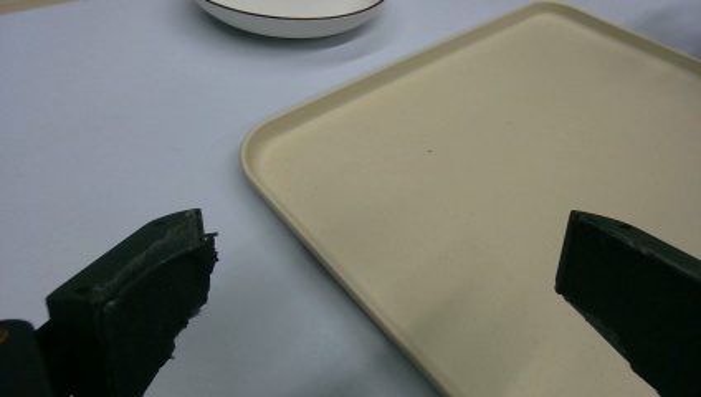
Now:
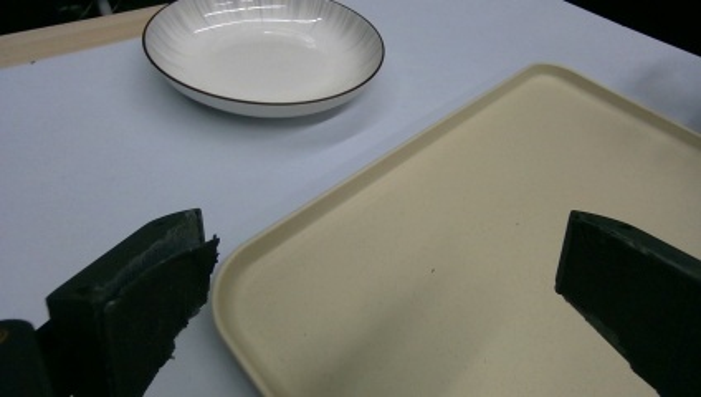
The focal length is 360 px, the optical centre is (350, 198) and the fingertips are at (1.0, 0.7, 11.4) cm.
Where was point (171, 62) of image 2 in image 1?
out of view
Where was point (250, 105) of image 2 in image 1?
[266, 19]
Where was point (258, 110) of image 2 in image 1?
[273, 25]
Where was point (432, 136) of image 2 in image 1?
[435, 55]
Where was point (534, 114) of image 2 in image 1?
[536, 45]
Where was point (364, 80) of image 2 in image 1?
[377, 1]
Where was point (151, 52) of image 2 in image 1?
out of view
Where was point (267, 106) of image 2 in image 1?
[281, 20]
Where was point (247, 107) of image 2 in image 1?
[263, 22]
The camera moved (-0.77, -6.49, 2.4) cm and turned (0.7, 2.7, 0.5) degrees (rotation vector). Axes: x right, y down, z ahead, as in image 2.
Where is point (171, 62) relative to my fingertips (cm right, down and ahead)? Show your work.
In image 1: out of view, so can't triangulate
Estimated depth: about 27.4 cm
Right of the camera: about -13.8 cm
Down from the camera: about -10.5 cm
From the fingertips = (right, down, depth) - fingertips = (-13.8, -10.5, 27.4) - (1.0, 0.7, 11.4) = (-14.8, -11.2, 16.0) cm
Between the fingers? no
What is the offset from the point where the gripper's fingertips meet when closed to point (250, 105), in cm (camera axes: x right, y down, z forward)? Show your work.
In image 1: (266, 19)
Lens distortion: small
Corrected for the turn = (266, 19) rotated by (-0.7, -2.7, -0.5) degrees = (247, 23)
Parallax in y = 23 - 105 = -82 px
Pixels from centre = 23 - 198 = -175 px
Depth = (focal length * move down - pixels from centre * move ahead) / parallax = (360 * (-6.49) - (-175) * 2.4) / (-82) = (-2336.4 - (-420)) / (-82) = -1916.4 / (-82) = 23.4 cm
Right of the camera = (x - centre x) * depth / focal length = (250 - 350) * 23.4 / 360 = -6.5 cm
Down from the camera = (y - centre y) * depth / focal length = (105 - 198) * 23.4 / 360 = -6.0 cm
From the fingertips = (right, down, depth) - fingertips = (-6.5, -6.0, 23.4) - (1.0, 0.7, 11.4) = (-7.5, -6.7, 12.0) cm
Between the fingers? no
